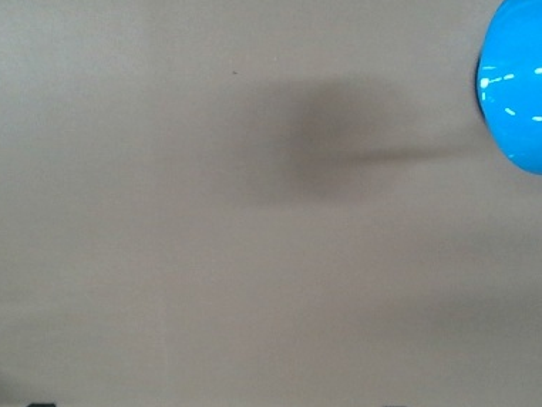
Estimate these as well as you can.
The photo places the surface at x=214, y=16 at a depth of 546 millimeters.
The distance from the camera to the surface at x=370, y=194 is 577 millimeters.
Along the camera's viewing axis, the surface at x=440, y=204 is 580 millimeters out.
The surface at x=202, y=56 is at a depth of 552 millimeters.
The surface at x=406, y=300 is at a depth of 596 millimeters.
